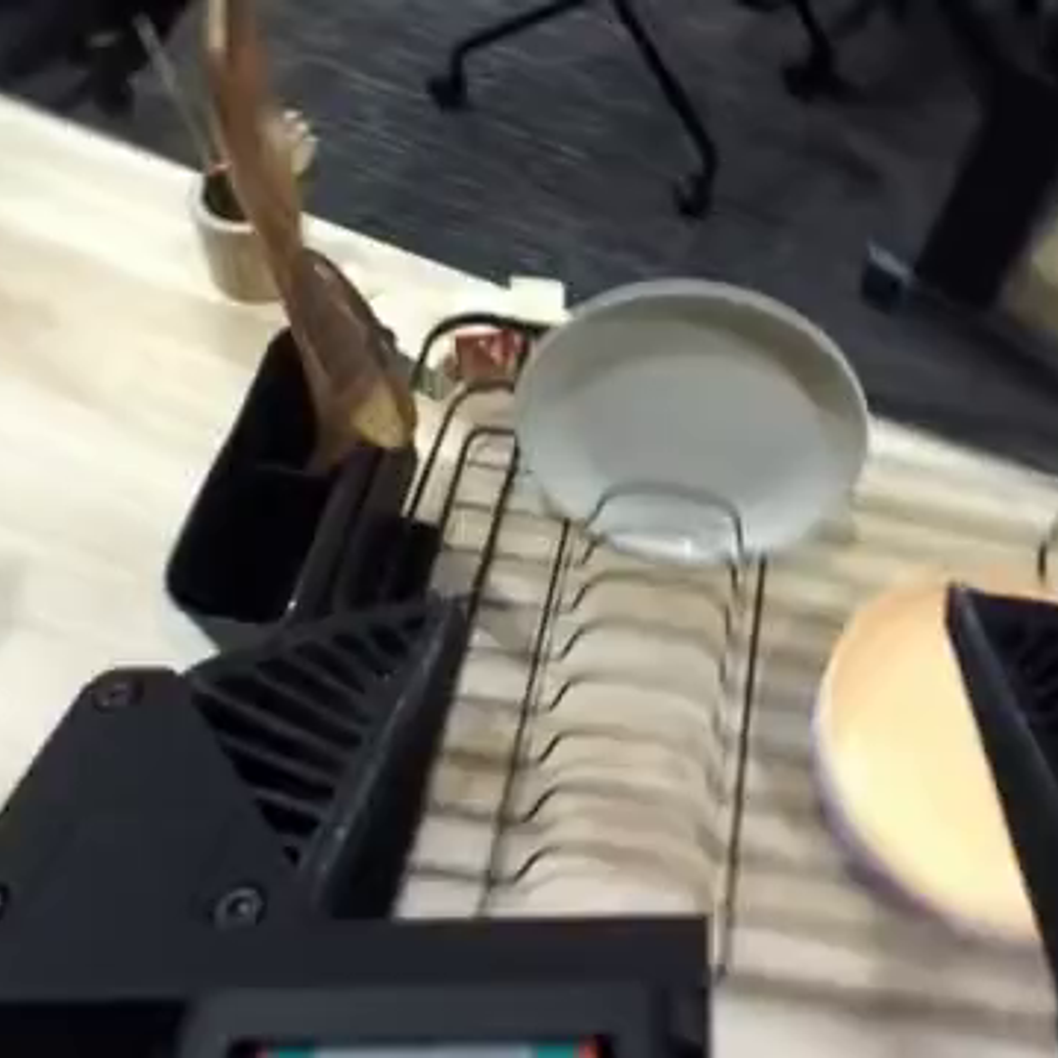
(1) Find the distance between the plate and the camera. (Unit: inches) Answer in a sentence.
Solution: That's 21.5in.
(2) need width of the plate
(Unit: inches) Answer in a sentence.
Solution: My estimate is 6.9in.
(3) how far between the stacked peach plates seen at x=918, y=747 and the plate seen at x=692, y=418
(Unit: inches) Answer in a sentence.
Solution: I'd say 7.7in.
